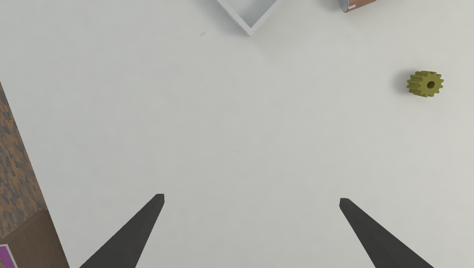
side shift to align with the gear at pixel [425, 83]:
17 centimeters right
the gear at pixel [425, 83] depth estimate:
25 centimeters
Image vertical correction to aim the fingers at the gear at pixel [425, 83]:
up
